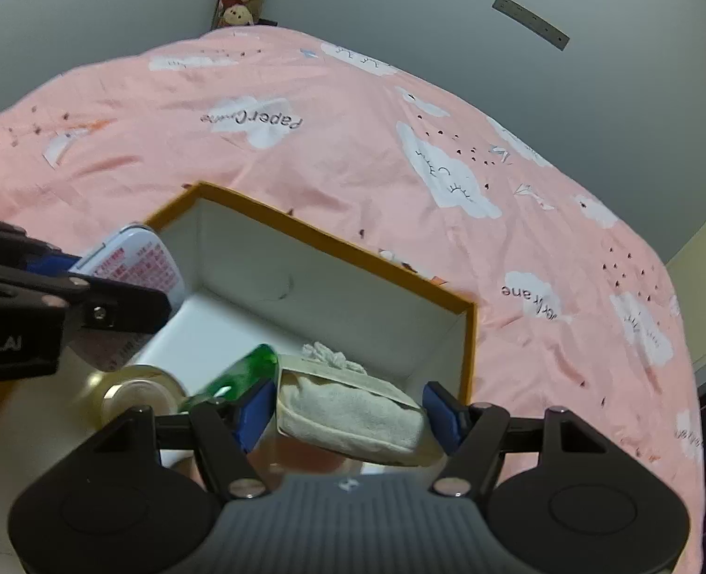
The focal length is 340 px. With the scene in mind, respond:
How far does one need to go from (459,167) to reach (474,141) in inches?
8.06

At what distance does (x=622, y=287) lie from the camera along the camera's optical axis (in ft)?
2.058

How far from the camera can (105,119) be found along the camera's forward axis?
0.399 metres

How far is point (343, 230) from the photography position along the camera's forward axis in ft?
1.297

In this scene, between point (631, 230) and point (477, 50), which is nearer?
point (631, 230)

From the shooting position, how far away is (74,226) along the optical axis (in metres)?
0.258

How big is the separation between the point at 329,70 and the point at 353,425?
63.8cm

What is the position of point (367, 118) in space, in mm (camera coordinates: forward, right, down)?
(496, 22, -259)

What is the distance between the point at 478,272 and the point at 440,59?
1.631m

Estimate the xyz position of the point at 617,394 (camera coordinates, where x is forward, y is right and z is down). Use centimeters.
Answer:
(41.1, 41.3, 16.0)

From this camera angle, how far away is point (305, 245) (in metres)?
0.238

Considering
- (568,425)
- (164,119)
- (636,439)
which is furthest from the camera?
(164,119)

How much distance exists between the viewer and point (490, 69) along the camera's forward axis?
1490mm

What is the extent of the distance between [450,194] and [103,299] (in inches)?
22.13

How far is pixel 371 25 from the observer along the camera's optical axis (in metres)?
1.514

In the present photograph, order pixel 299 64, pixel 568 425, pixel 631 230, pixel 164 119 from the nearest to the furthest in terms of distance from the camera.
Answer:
pixel 568 425
pixel 164 119
pixel 299 64
pixel 631 230

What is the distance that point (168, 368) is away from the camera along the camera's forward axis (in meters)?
0.235

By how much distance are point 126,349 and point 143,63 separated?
72.3cm

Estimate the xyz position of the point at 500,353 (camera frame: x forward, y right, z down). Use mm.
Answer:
(293, 133, 59)

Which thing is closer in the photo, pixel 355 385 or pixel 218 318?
pixel 355 385

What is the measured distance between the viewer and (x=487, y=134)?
2.817ft

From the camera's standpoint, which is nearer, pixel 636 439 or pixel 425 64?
pixel 636 439

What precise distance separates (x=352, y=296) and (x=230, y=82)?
0.500 meters
